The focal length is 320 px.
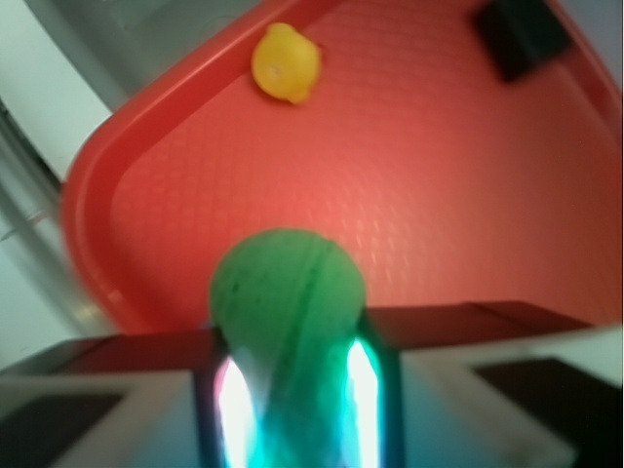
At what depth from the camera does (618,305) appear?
0.177m

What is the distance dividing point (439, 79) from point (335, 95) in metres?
0.060

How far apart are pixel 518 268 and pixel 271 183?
0.144m

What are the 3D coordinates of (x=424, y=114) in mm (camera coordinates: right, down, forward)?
(70, -68, 172)

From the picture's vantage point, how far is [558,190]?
0.578ft

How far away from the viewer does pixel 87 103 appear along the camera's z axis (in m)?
0.167

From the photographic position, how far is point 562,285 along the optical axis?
0.175 m

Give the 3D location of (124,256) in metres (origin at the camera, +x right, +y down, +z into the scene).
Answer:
(-0.086, 0.009, 0.157)

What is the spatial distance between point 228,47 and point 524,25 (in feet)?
0.506

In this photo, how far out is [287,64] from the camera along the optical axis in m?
0.148

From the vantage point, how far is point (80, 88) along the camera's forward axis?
0.168 meters

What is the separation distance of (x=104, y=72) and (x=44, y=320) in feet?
0.451

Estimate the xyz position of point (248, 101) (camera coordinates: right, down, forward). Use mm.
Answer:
(-25, -70, 164)

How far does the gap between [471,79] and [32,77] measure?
0.815 ft

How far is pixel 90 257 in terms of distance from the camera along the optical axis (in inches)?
5.68

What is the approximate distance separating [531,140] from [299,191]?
0.138 m

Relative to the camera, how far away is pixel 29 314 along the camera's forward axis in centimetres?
15.6

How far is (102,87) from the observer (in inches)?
6.67
